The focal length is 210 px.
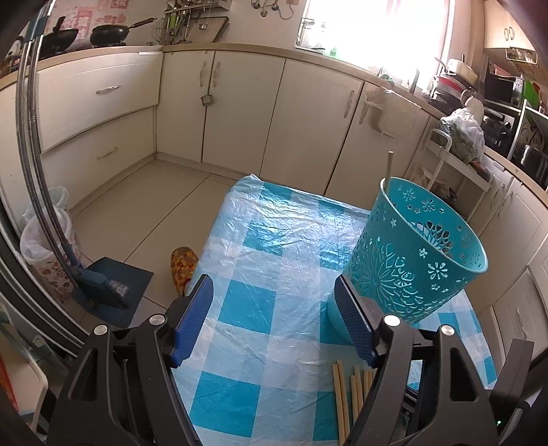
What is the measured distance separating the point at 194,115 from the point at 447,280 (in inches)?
48.28

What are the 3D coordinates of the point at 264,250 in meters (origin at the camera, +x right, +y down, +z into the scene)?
(-0.010, 0.037, 0.285)

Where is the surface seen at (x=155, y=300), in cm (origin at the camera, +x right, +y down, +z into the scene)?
(-38.3, 25.2, 58.4)

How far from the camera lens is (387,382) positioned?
1.63 inches

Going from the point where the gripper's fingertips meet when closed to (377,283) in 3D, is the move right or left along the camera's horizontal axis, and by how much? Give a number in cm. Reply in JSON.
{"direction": "right", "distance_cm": 8.5}

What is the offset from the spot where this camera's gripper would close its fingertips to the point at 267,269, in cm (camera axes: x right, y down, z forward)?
(-0.6, 2.3, 13.1)

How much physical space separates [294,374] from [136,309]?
0.601 metres

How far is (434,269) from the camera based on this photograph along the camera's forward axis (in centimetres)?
10.6

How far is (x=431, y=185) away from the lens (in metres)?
0.684

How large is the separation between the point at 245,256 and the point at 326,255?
11.9 cm

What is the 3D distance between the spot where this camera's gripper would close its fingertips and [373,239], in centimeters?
8.7

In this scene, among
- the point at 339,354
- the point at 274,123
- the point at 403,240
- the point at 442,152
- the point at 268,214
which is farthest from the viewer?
the point at 274,123

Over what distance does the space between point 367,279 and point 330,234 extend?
0.183 m

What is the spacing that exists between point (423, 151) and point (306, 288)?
96.5 centimetres

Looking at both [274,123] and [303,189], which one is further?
[303,189]

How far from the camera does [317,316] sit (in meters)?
0.224

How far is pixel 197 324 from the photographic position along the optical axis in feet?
0.286

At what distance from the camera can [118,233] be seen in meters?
0.734

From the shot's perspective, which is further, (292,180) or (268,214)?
(292,180)

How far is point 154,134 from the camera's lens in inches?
43.37

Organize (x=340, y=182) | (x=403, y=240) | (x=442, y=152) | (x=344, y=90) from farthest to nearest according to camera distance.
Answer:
(x=340, y=182)
(x=344, y=90)
(x=442, y=152)
(x=403, y=240)

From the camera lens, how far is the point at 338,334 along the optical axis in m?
0.209

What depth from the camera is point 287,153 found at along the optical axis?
1031 mm

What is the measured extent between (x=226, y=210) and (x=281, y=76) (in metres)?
0.816

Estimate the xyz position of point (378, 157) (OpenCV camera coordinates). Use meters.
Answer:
(0.522, -0.319, 0.903)

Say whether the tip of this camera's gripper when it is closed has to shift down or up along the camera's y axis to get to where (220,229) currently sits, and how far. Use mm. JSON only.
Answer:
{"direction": "up", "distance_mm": 26}

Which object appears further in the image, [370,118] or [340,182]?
[340,182]
